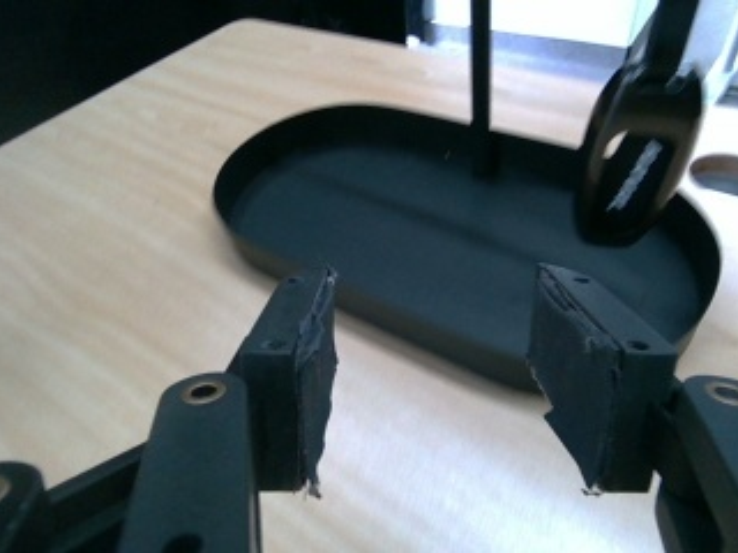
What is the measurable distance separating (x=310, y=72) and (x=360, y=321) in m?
0.314

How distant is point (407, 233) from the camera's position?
1.017 feet

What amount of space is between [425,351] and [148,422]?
140 mm

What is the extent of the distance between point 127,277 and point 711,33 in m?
2.104

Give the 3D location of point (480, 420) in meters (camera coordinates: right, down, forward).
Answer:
(0.051, 0.065, 0.223)

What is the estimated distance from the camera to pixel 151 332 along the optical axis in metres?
0.287

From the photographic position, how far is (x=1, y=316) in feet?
1.030

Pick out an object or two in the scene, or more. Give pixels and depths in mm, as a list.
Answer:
- tray (400, 217): 322 mm

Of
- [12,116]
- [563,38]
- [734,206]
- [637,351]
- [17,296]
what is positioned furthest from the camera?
[563,38]

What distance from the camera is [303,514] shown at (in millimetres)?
207

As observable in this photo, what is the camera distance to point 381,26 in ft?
4.857

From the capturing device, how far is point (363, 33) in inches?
60.22

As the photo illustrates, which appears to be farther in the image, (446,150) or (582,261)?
(446,150)

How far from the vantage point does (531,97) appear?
0.403 metres

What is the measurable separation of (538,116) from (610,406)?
0.359 m

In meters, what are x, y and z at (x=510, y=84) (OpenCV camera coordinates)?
(0.122, -0.164, 0.422)

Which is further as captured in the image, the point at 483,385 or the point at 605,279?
the point at 605,279

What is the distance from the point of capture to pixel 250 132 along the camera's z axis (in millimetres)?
423
